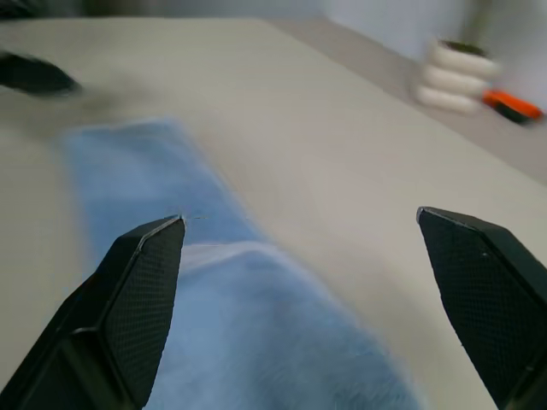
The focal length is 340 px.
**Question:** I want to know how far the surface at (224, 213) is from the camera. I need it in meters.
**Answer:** The camera is 0.257 meters from the surface at (224, 213).

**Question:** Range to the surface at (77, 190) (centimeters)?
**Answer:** 26.7 centimeters.

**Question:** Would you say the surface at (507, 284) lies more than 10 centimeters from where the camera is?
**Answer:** no

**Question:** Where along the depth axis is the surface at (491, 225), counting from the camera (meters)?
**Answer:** Roughly 0.077 meters from the viewpoint.

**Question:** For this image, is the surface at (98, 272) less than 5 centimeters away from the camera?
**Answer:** no

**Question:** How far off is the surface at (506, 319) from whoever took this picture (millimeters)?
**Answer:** The camera is 64 millimeters from the surface at (506, 319).

